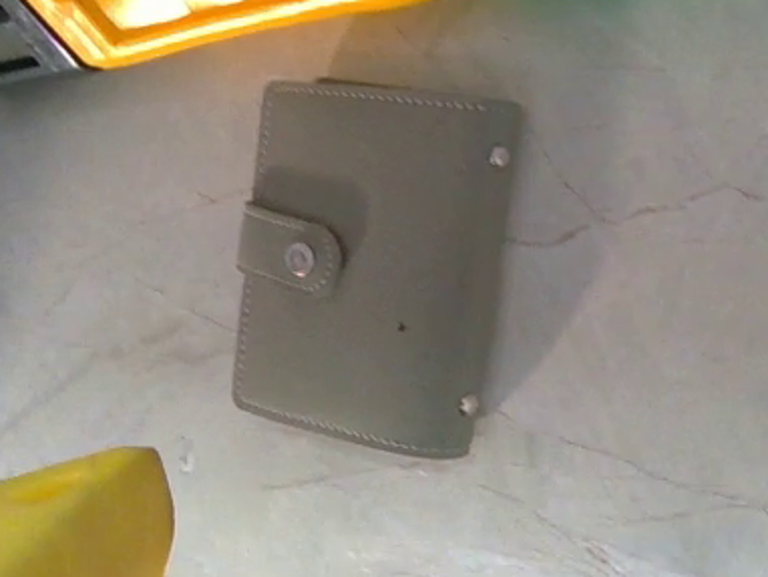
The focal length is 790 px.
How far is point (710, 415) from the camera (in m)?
0.215
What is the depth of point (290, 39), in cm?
26.2
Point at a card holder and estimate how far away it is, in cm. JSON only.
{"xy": [374, 218], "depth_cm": 22.8}
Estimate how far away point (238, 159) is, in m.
0.269
